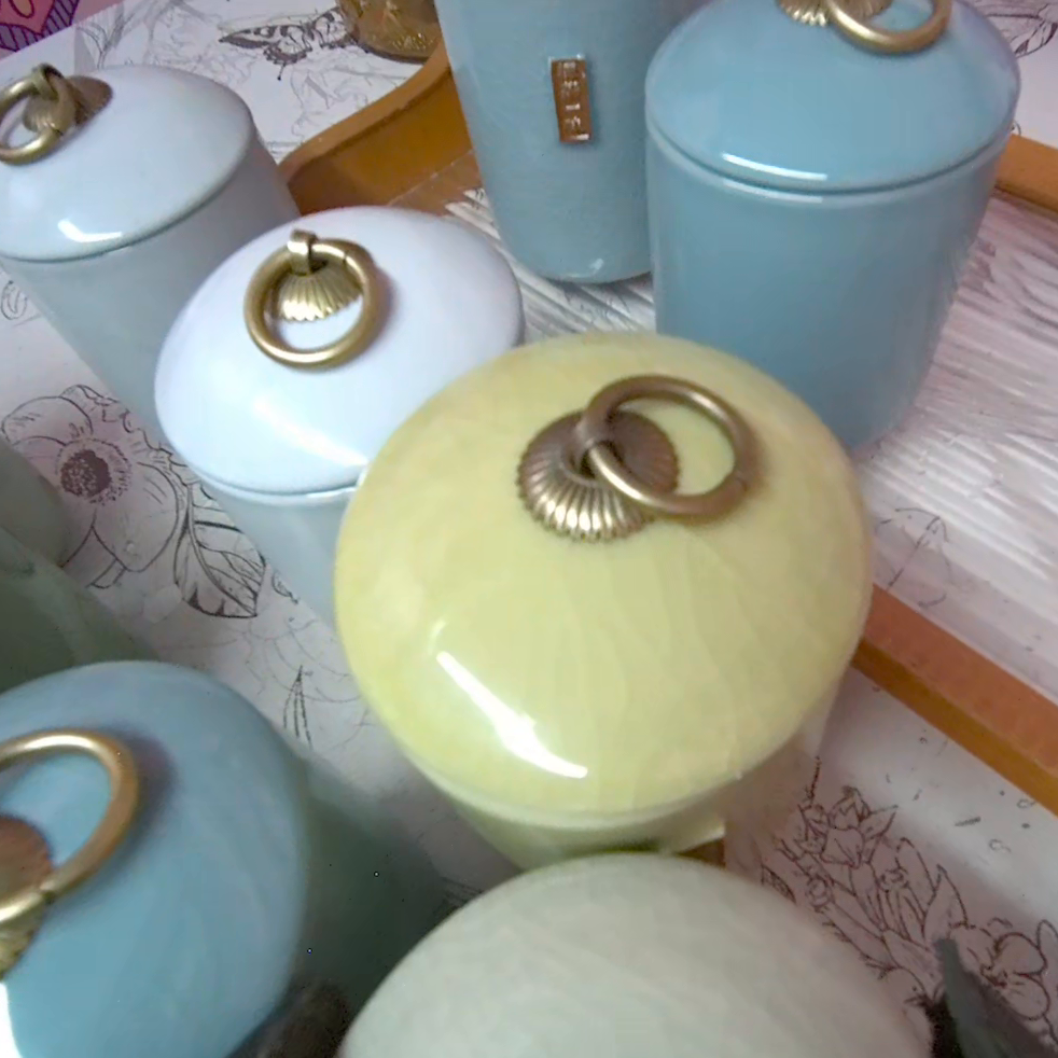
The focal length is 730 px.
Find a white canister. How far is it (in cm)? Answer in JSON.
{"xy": [344, 317], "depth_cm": 13.1}
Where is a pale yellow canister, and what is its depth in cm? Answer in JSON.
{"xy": [602, 617], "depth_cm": 9.4}
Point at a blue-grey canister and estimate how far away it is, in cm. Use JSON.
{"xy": [833, 93], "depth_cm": 13.4}
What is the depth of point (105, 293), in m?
0.184
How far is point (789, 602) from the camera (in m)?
0.097
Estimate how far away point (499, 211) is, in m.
0.243
